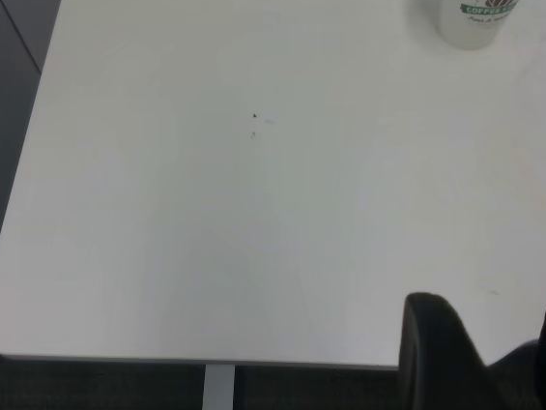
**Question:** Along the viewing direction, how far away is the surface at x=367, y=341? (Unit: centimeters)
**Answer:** It's about 46.4 cm away.

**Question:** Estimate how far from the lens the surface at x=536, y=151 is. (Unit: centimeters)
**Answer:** It's about 53.9 cm away.

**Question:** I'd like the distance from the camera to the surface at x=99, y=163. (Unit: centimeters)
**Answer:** The depth is 54.3 cm.

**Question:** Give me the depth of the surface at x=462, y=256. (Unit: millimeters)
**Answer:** The depth is 494 mm.

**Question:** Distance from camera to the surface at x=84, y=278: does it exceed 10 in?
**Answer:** yep

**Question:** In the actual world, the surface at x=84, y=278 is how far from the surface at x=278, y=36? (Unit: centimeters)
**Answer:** About 30.7 cm.

